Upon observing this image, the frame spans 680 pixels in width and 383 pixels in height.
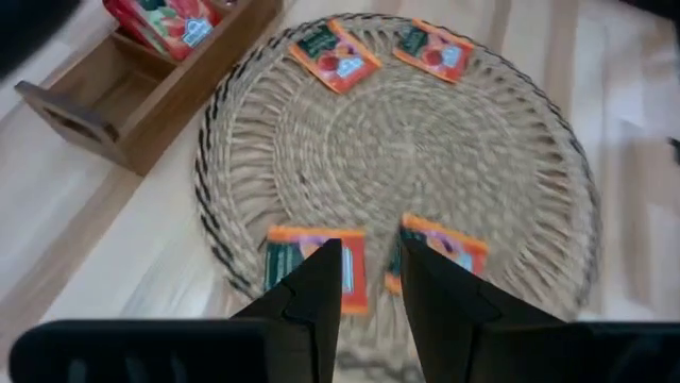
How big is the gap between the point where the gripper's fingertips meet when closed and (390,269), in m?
0.170

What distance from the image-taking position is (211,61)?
303 millimetres

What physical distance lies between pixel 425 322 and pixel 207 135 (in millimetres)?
269

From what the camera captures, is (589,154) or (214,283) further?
(589,154)

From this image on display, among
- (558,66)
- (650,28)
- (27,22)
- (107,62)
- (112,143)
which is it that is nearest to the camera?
(112,143)

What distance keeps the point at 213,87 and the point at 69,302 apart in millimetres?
205

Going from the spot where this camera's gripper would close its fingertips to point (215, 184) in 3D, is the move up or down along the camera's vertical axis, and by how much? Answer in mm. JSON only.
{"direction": "up", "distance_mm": 28}

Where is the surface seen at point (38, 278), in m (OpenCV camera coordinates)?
(-0.210, 0.058, 0.236)

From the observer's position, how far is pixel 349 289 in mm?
254

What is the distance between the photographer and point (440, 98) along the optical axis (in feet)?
1.164

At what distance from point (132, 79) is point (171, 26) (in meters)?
0.061

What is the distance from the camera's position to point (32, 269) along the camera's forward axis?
0.238 metres

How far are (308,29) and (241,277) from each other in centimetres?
27.0

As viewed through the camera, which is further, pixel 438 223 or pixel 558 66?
pixel 558 66

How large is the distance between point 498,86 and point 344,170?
20.9cm

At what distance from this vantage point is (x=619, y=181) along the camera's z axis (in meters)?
0.354

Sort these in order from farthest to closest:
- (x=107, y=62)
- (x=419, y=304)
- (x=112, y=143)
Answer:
(x=107, y=62), (x=112, y=143), (x=419, y=304)

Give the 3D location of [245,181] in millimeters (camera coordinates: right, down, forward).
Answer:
(-80, -11, 287)

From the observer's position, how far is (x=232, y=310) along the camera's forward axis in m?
0.247

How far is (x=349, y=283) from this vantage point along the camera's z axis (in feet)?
0.842

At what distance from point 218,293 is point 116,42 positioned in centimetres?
21.8

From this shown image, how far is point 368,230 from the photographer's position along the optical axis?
0.938ft

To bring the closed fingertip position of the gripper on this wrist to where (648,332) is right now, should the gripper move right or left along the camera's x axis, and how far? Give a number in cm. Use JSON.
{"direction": "right", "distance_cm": 2.1}

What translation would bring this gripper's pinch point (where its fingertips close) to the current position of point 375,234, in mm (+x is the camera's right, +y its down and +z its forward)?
(18, 14, 176)

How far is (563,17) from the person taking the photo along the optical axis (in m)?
0.457

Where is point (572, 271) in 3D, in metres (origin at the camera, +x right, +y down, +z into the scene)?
(0.203, 0.067, 0.300)
